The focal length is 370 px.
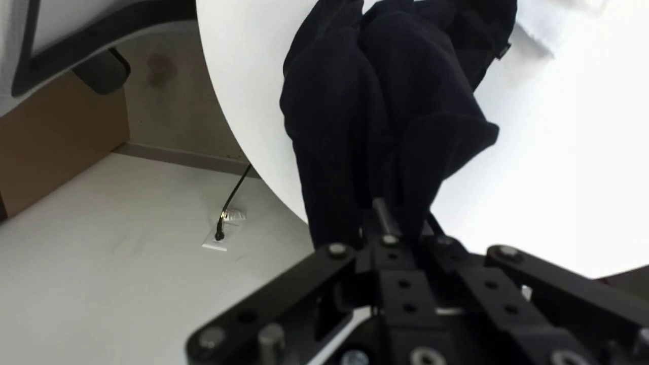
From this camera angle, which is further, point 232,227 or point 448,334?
point 232,227

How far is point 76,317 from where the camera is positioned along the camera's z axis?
2.637ft

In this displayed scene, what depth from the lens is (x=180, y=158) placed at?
1.410 m

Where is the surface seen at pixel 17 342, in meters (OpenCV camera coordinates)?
(-0.610, 0.318, 0.740)

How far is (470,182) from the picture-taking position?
58.8 cm

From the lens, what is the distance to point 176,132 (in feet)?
4.752

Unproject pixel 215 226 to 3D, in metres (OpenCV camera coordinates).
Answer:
(-0.324, 0.128, 1.102)

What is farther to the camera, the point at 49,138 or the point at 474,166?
the point at 49,138

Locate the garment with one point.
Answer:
(375, 101)

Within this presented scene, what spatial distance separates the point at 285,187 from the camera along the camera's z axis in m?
0.650

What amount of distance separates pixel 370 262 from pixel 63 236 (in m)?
1.144

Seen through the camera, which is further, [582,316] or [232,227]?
[232,227]

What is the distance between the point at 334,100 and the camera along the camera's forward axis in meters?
0.185

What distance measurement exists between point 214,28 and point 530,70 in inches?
17.28

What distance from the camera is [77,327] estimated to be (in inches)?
30.84

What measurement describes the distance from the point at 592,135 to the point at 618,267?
0.854 ft

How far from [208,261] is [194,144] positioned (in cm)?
63.0

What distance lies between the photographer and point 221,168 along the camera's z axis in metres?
1.383
